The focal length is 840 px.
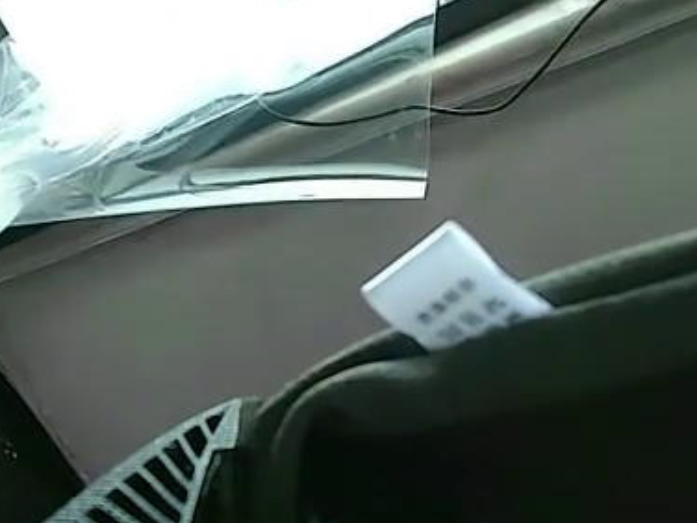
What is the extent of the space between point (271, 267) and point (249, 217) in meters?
0.062

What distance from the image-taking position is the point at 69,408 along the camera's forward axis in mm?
1028

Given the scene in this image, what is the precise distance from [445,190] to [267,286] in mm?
223

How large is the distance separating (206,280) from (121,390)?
205 mm

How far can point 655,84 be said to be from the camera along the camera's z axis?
728 mm

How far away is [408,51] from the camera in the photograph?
723 millimetres

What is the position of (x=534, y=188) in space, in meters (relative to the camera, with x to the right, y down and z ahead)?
(0.176, -0.069, 0.793)

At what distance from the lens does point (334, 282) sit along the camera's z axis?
34.67 inches

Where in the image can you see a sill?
[102, 236]

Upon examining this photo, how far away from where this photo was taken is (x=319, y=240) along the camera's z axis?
0.857 metres

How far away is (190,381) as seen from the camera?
97.8 cm

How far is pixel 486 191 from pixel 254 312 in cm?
28.8

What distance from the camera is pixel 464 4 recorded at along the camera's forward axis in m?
0.737

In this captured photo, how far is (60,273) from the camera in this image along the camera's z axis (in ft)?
3.037

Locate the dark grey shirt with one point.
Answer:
(638,457)

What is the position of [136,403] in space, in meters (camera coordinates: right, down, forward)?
(-0.257, 0.172, 1.009)
